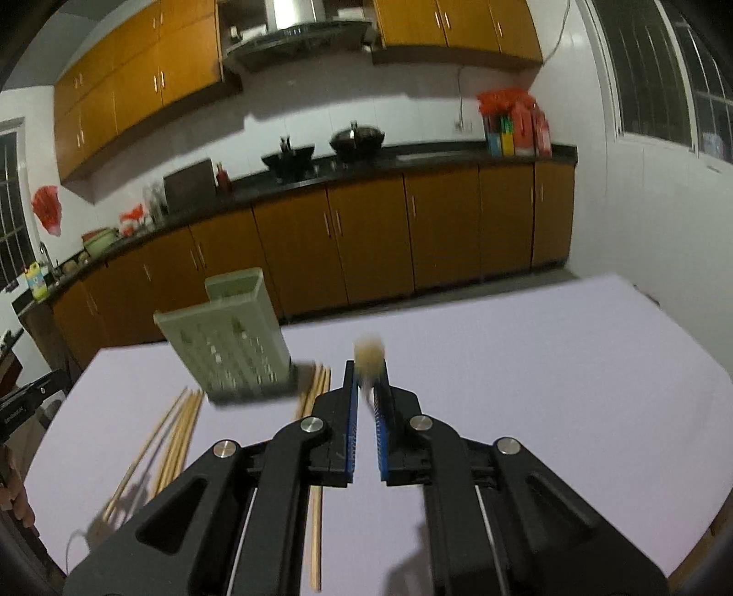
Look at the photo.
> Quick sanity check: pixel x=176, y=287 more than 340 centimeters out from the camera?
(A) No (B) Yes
A
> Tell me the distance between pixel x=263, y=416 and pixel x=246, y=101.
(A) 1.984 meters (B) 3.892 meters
A
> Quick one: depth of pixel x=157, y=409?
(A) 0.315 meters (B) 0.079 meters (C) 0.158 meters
A
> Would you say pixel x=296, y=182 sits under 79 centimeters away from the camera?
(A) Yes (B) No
B
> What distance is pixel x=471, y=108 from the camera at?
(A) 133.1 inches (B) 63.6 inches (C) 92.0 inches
B
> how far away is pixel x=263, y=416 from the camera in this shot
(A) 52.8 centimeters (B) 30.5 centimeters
B
